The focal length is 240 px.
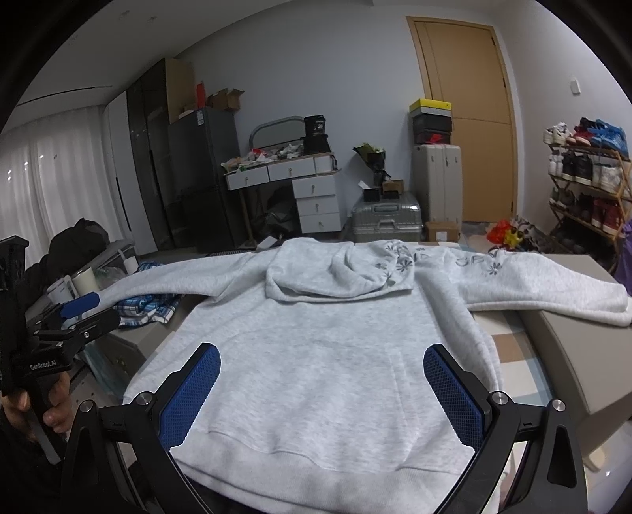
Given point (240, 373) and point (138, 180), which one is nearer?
point (240, 373)

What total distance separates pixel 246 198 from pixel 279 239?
64.4 centimetres

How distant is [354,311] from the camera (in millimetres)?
427

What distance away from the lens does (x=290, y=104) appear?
1.923 m

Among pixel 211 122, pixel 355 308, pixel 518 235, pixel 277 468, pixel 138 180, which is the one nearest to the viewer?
pixel 277 468

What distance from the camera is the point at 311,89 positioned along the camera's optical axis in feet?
5.984

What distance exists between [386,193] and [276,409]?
1.751 meters

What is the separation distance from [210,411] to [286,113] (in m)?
2.439

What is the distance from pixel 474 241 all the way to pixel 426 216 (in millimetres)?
450

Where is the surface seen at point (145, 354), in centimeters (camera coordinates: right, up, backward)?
(-34.9, -16.0, -36.9)

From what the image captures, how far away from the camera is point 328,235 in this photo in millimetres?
2077

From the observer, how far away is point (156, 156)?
1967mm

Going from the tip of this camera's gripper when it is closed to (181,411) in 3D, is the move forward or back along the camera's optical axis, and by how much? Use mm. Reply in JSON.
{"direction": "back", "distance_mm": 60}

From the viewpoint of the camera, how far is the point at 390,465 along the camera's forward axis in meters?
0.184

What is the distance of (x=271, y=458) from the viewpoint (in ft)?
0.655

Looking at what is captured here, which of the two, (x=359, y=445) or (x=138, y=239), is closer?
(x=359, y=445)

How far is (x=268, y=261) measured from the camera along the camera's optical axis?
0.539m

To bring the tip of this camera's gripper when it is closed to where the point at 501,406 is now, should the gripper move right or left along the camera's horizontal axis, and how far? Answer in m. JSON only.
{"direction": "right", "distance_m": 0.060}

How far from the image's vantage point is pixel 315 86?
1.804 meters

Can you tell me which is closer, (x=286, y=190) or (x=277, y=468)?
(x=277, y=468)

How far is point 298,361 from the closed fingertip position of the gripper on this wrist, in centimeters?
22.8

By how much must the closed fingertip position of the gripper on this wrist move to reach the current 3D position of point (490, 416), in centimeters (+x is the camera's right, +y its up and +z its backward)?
(5.5, -1.1, 7.3)

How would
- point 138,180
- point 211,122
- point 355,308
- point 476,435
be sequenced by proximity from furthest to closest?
point 138,180 > point 211,122 > point 355,308 > point 476,435

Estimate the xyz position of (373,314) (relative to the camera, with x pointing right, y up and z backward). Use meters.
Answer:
(0.087, -0.069, -0.406)

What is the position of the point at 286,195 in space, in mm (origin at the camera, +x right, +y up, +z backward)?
(-347, 741, -2204)

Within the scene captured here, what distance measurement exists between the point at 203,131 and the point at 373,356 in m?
2.270

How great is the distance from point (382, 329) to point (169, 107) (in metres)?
2.696
